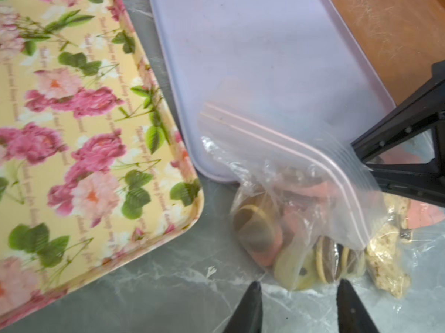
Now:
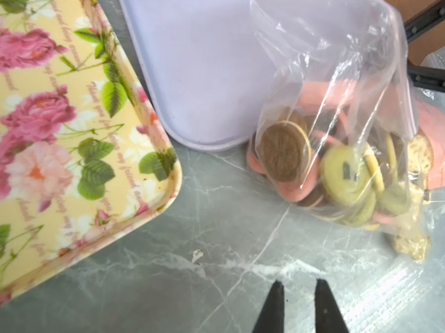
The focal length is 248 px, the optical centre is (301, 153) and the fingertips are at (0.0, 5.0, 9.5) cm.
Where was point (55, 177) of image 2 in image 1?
[106, 200]
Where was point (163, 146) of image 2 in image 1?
[191, 178]
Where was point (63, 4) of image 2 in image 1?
[124, 68]
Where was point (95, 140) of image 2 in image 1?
[138, 171]
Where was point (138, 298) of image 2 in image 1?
[160, 305]
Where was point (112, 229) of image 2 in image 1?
[145, 244]
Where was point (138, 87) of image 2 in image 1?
[175, 130]
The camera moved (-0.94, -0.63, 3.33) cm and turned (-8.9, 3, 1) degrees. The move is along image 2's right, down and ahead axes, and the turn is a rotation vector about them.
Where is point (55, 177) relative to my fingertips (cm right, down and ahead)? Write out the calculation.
Match in image 1: (106, 200)
Lens distortion: small
Corrected for the turn = (106, 200) rotated by (8.9, -3, -1) degrees = (89, 166)
Disparity in x = 89 - 55 = 34 px
Pixels from centre = 89 - 301 = -212 px
Depth = (focal length * move right - pixels from centre * move ahead) / disparity = (248 * (-0.94) - (-212) * 3.33) / 34 = (-233.12 - (-705.96)) / 34 = 472.84 / 34 = 13.9 cm
Right of the camera = (x - centre x) * depth / focal length = (55 - 301) * 13.9 / 248 = -13.8 cm
Down from the camera = (y - centre y) * depth / focal length = (177 - 153) * 13.9 / 248 = 1.3 cm
Offset = (right, down, depth) - fingertips = (-13.8, 1.3, 13.9) - (0.0, 5.0, 9.5) = (-13.8, -3.7, 4.4) cm
Would closing now pinch that exact spot? no
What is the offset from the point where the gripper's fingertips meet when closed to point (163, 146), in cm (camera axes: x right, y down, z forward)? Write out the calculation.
Match in image 1: (191, 178)
Lens distortion: small, but non-square pixels can throw off triangulation
Estimated depth: about 15.6 cm
Right of the camera = (x - centre x) * depth / focal length = (163 - 301) * 15.6 / 248 = -8.7 cm
Down from the camera = (y - centre y) * depth / focal length = (146 - 153) * 15.6 / 248 = -0.4 cm
Offset = (right, down, depth) - fingertips = (-8.7, -0.4, 15.6) - (0.0, 5.0, 9.5) = (-8.7, -5.4, 6.1) cm
Would closing now pinch that exact spot? no
